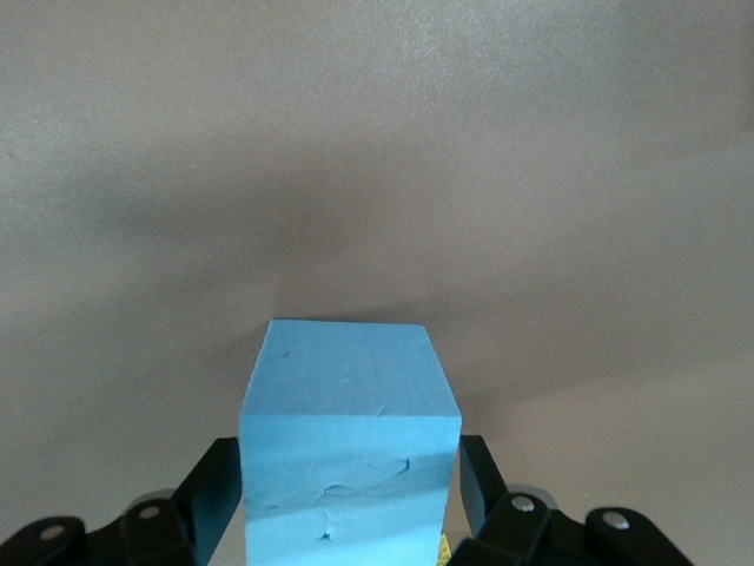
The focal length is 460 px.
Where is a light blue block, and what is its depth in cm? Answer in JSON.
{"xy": [351, 418], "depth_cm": 12.3}
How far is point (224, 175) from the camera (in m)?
0.155
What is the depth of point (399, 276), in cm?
17.2
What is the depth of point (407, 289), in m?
0.174
